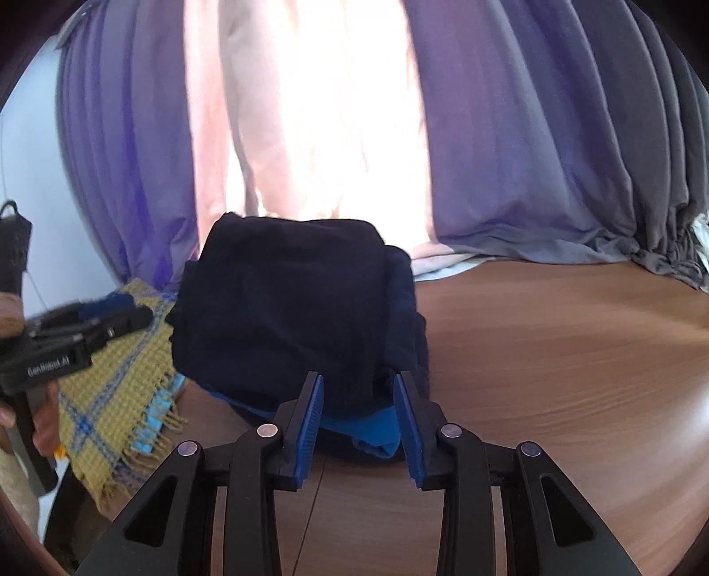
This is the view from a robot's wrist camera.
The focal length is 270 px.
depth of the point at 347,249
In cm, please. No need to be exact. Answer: 22 centimeters
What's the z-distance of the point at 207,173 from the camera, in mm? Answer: 413 millimeters
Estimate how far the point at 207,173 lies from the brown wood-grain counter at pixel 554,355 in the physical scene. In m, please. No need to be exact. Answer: 0.63 meters
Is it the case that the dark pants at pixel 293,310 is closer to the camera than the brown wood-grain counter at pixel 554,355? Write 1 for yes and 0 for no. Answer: 1
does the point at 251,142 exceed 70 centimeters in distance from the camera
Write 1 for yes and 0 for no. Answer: 0
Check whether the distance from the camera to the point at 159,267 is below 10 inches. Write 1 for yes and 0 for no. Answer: 0
